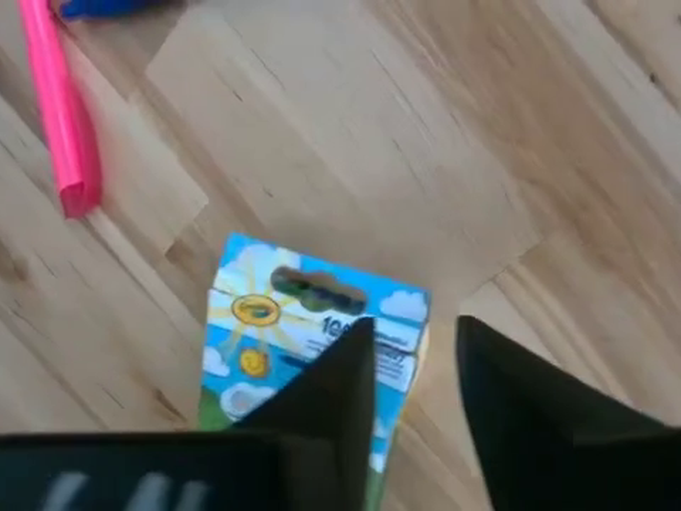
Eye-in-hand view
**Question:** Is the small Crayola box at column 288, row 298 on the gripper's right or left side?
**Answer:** Left, as far as I can tell.

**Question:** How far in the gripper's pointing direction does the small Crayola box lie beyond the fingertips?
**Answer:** Still 0.015 m.

